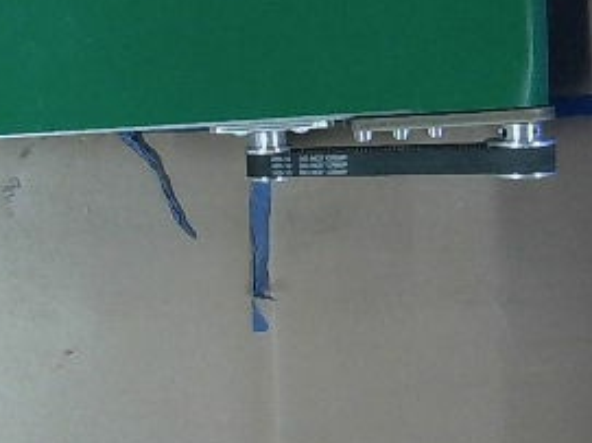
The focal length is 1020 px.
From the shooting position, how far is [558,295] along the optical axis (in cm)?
49.8

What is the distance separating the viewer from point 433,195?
487 millimetres

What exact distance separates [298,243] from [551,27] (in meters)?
0.15

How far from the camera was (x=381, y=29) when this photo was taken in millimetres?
397

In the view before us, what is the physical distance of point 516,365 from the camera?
503 mm

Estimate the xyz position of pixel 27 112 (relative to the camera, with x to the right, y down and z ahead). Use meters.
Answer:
(-0.106, -0.043, 0.393)

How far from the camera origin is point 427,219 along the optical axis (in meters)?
0.49

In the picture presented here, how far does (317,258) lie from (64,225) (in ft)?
0.40

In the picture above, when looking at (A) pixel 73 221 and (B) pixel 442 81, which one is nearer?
(B) pixel 442 81

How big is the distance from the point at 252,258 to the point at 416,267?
0.253ft

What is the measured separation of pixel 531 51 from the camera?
403 mm

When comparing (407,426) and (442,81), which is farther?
(407,426)

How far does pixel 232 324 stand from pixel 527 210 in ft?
0.48

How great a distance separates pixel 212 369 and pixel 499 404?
137mm

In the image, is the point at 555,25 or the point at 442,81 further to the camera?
the point at 555,25

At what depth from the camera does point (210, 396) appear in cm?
49.5

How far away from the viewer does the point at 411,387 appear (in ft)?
1.65

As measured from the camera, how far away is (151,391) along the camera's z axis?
493mm

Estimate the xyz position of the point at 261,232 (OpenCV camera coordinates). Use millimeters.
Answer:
(-17, 5, 484)

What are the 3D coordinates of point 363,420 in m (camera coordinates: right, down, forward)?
(0.031, 0.095, 0.503)

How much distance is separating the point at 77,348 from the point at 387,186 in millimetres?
167
